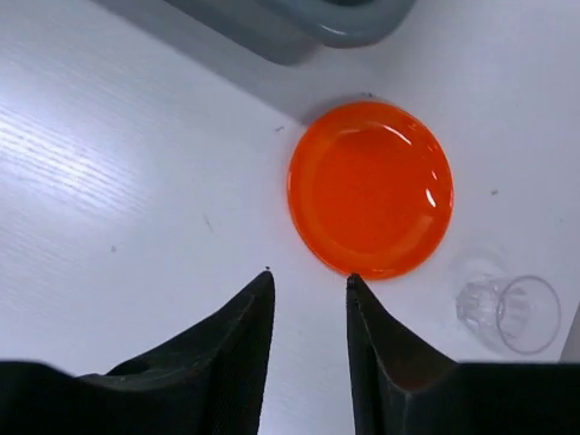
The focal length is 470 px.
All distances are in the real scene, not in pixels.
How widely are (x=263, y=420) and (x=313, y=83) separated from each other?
0.28 metres

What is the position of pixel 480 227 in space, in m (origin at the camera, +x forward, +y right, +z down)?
(0.430, 0.179, 0.010)

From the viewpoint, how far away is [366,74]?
1.355ft

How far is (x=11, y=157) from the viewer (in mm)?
349

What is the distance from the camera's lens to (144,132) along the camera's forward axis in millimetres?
369

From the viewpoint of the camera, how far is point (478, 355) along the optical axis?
42.3 centimetres

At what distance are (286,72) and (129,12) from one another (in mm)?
128

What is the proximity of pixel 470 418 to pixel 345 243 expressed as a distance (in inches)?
14.40

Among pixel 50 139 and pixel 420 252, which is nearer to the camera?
pixel 50 139

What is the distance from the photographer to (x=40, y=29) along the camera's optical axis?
1.173ft

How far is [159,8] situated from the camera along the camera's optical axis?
1.234 feet

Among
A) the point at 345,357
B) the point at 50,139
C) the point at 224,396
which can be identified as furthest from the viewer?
the point at 345,357

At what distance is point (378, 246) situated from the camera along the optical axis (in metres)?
0.40

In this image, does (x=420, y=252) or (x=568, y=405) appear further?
(x=420, y=252)

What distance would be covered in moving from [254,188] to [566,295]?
329mm

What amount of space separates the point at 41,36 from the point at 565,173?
0.48 metres

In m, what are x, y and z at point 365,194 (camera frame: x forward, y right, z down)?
(0.402, 0.065, -0.020)

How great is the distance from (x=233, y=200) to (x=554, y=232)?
31.8 centimetres

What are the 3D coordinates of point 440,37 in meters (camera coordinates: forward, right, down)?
(0.432, 0.142, -0.170)

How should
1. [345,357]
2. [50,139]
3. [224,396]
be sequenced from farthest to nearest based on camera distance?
[345,357], [50,139], [224,396]

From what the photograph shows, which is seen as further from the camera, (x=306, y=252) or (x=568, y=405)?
(x=306, y=252)

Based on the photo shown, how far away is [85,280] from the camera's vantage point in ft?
1.16

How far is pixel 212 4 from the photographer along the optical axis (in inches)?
13.90
